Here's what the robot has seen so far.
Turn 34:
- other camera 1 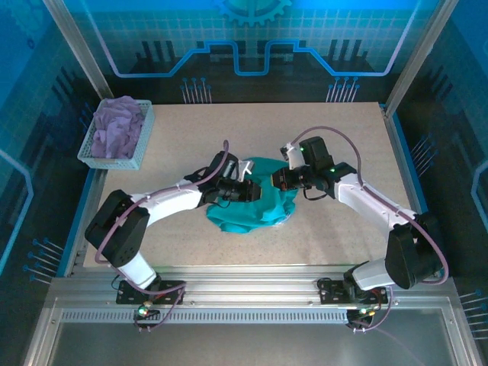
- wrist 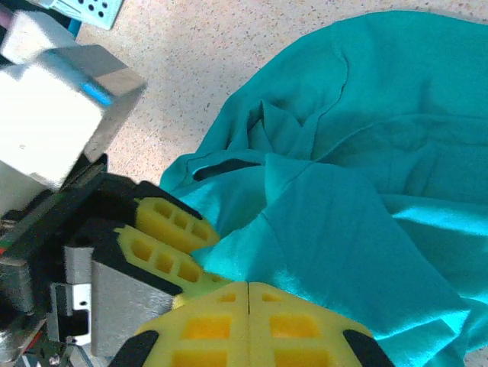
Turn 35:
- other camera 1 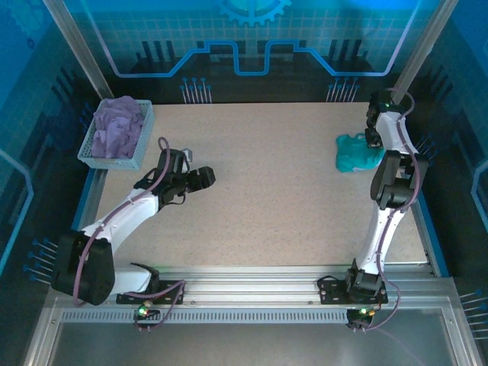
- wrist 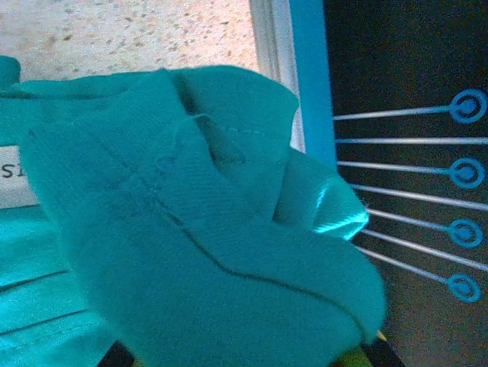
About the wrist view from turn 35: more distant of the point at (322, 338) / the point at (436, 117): the point at (436, 117)
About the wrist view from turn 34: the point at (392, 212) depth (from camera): 16.7 centimeters
